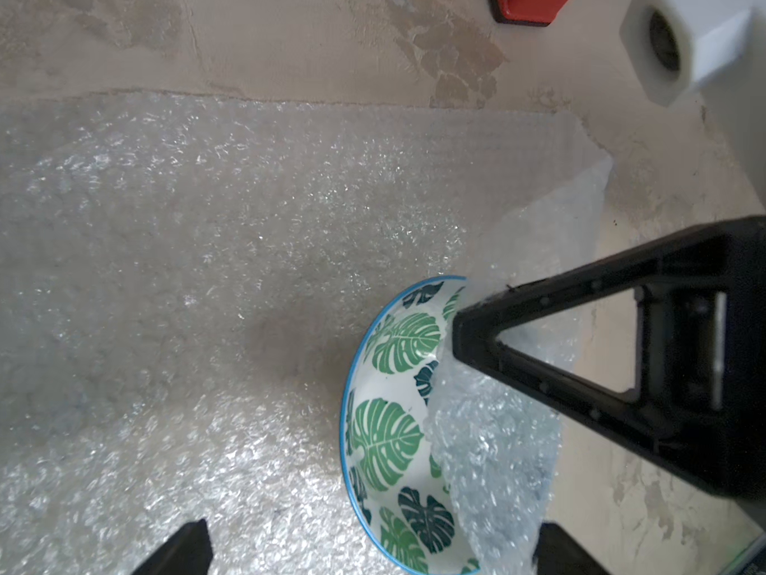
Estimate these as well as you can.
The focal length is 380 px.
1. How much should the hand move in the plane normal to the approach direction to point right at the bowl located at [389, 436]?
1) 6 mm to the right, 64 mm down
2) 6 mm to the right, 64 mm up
1)
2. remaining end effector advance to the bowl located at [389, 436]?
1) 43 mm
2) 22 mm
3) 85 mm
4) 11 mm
3)
